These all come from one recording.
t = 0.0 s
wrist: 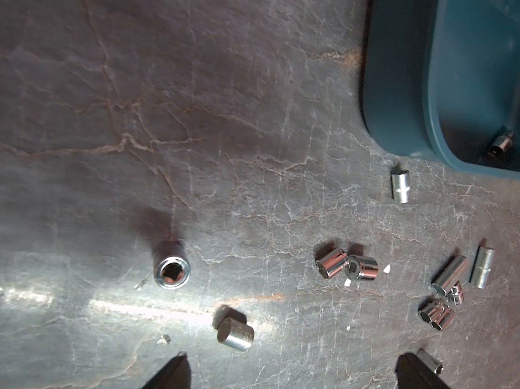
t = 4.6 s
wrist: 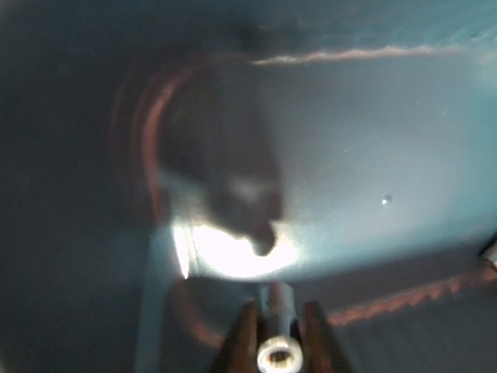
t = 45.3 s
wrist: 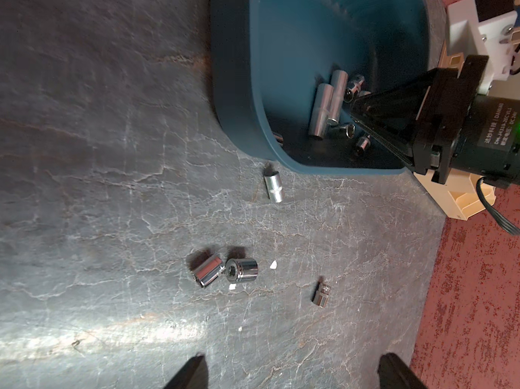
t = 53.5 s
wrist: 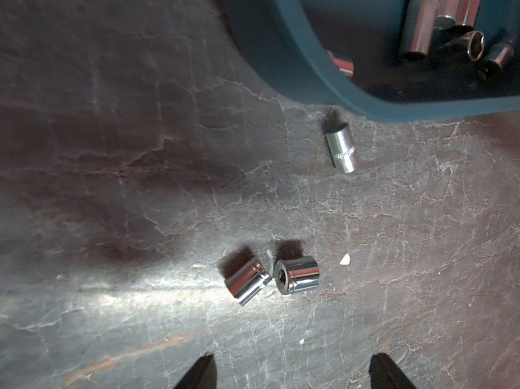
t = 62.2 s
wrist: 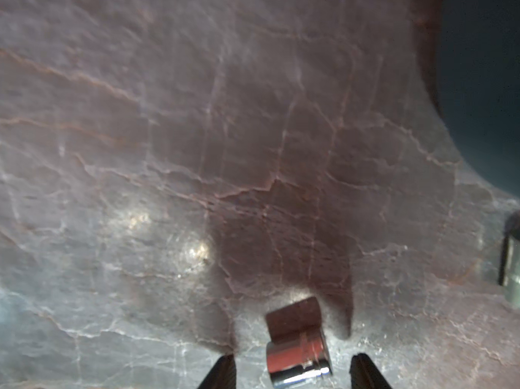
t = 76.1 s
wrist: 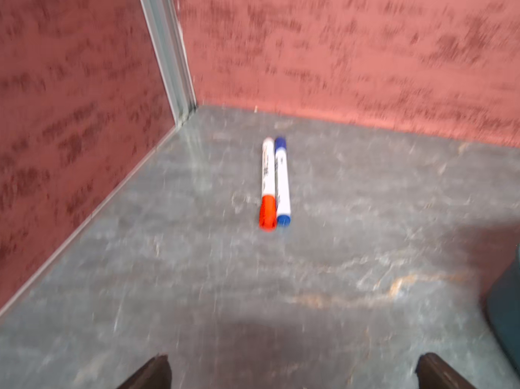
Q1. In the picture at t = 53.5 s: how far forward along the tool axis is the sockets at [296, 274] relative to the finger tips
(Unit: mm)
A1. 54 mm from the fingertips.

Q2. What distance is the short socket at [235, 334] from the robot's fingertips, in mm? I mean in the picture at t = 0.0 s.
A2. Roughly 79 mm.

